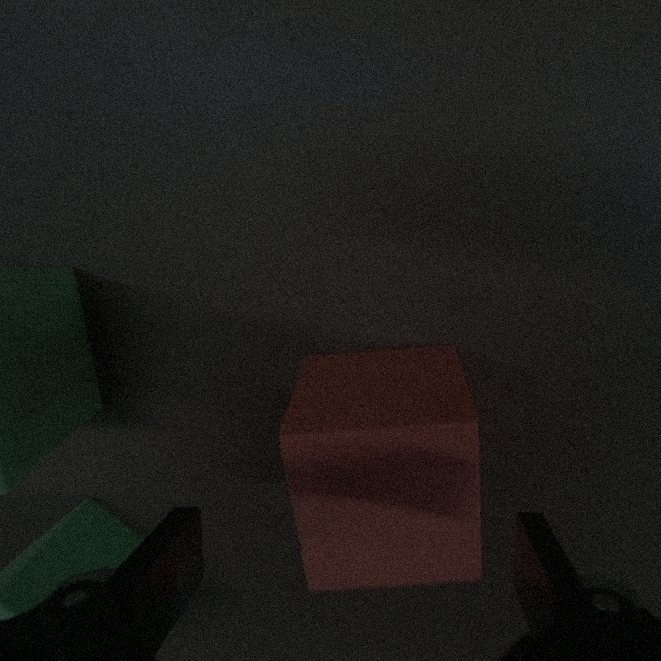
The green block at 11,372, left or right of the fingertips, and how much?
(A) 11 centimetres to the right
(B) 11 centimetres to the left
B
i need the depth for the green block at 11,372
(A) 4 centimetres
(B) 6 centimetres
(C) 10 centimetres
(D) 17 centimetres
D
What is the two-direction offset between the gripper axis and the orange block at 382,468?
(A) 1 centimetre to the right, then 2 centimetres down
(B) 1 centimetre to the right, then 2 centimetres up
B
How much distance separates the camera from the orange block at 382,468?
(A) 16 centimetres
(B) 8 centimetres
A
